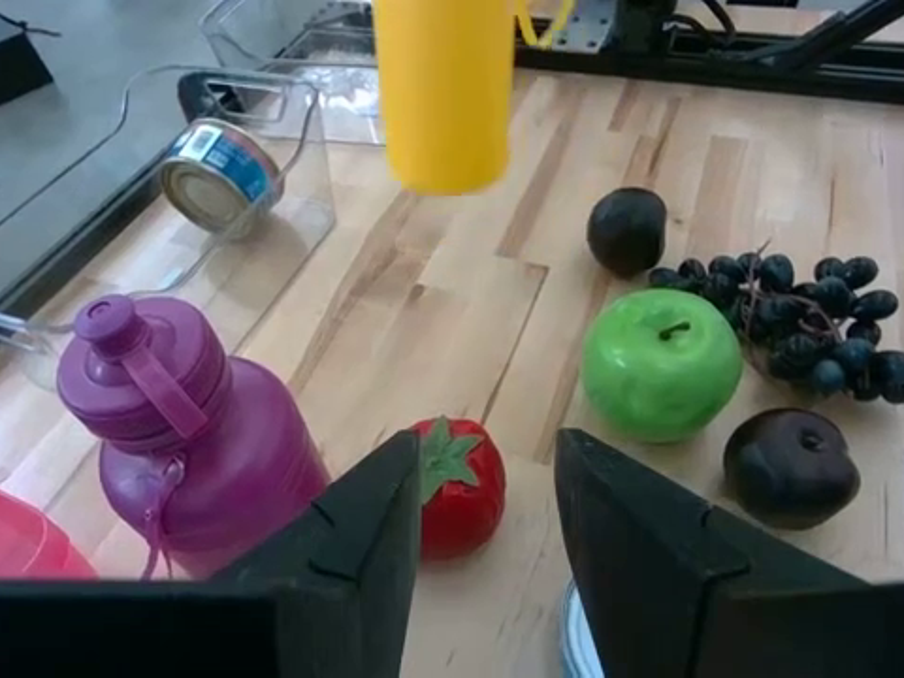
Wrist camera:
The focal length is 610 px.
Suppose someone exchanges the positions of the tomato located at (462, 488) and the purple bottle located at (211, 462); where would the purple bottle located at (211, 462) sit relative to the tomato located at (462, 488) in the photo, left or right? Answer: right
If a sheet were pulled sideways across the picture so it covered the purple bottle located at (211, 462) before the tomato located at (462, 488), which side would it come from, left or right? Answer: left
